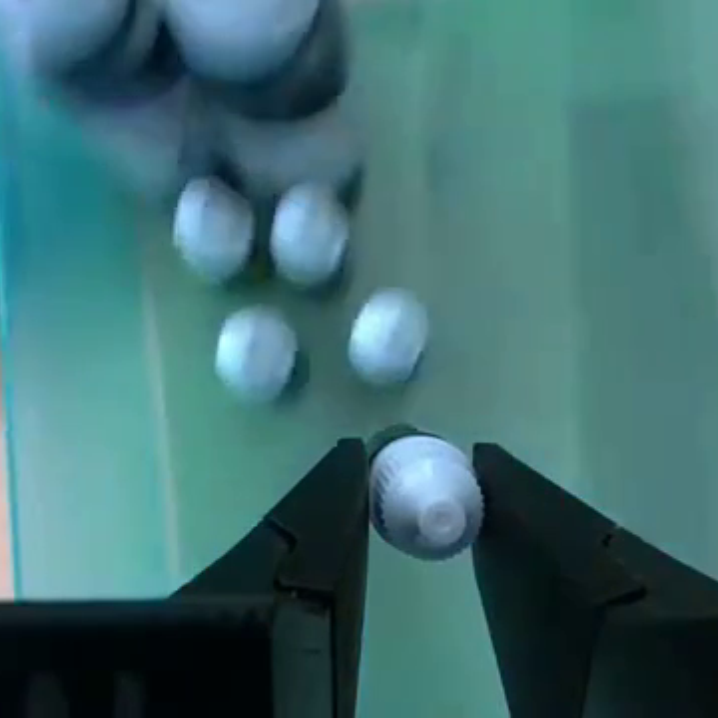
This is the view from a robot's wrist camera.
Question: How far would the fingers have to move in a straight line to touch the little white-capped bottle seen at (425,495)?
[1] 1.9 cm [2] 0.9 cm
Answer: [1]

